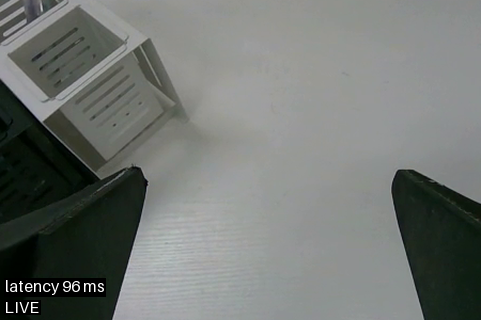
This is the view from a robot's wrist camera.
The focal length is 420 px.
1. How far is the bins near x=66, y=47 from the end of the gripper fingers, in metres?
My estimate: 0.318 meters.
